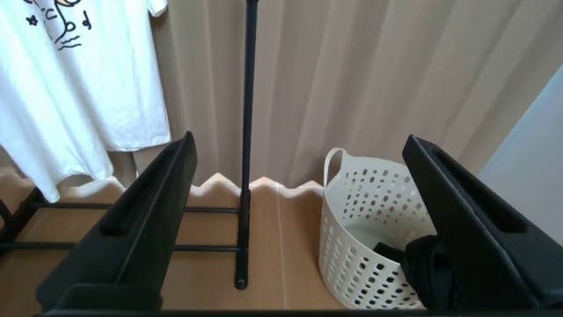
(1) Give me the depth of point <394, 220>. Report lengths in centimeters.
Solution: approximately 99.4 cm
(2) Give me the depth of point <418, 235>. Report lengths in centimeters.
Solution: approximately 93.9 cm
(3) Give me the depth of point <250, 143>. Report lengths in centimeters.
Solution: approximately 76.4 cm
(4) Give me the depth of point <337, 208>. Report lengths in centimeters.
Solution: approximately 95.5 cm
(5) Give me the depth of point <537, 22>. Report lengths in centimeters.
Solution: approximately 82.6 cm
(6) Give me the depth of point <539, 39>. Report lengths in centimeters.
Solution: approximately 86.0 cm
(7) Using depth, how far is point <418, 235> from point <537, 22>? Report lengths in centimeters.
Solution: approximately 71.3 cm
